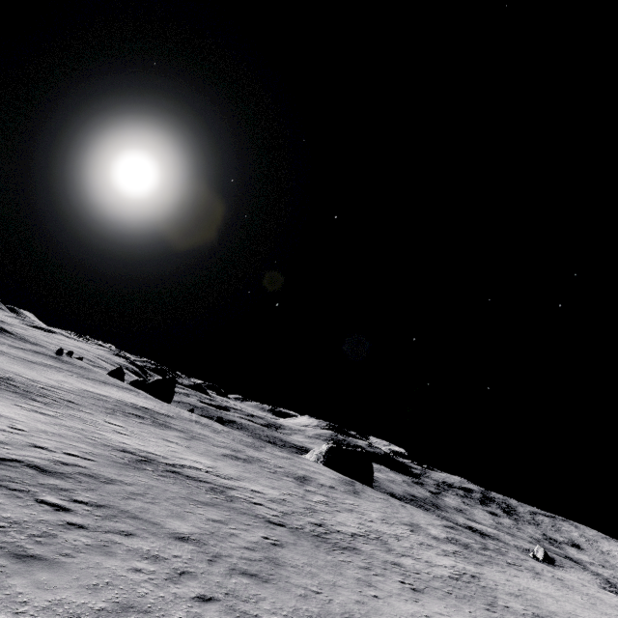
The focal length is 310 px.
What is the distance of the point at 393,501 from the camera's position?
1626 inches

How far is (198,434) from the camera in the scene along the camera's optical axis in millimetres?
37562

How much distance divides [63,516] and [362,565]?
12.2 metres

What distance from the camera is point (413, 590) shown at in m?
13.3

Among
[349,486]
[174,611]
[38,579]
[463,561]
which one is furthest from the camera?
[349,486]

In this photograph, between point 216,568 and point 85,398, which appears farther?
point 85,398

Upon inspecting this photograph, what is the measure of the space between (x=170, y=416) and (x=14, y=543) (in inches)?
1581

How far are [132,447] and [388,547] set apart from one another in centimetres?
1722

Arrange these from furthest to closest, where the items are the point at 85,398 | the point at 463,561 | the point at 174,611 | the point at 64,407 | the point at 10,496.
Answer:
the point at 85,398 → the point at 64,407 → the point at 463,561 → the point at 10,496 → the point at 174,611

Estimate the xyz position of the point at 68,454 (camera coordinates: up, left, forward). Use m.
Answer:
(-6.56, 10.87, 13.95)

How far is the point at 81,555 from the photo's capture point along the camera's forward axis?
725 centimetres

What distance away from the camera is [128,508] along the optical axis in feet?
35.3

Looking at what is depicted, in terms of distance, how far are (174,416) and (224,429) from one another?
10.5 meters

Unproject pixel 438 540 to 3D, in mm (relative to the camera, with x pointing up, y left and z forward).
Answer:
(-20196, -11342, 26984)

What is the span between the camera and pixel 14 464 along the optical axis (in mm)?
10789

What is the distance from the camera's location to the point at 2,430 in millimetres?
13867

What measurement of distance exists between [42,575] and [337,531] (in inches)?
626

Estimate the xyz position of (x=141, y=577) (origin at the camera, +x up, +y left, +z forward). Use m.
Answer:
(-6.34, 3.95, 7.29)

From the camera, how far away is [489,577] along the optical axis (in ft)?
66.5

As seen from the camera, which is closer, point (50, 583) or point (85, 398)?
point (50, 583)

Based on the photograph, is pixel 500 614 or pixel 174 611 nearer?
pixel 174 611

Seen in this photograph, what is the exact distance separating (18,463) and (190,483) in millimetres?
7961

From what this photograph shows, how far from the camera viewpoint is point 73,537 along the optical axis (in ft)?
25.8
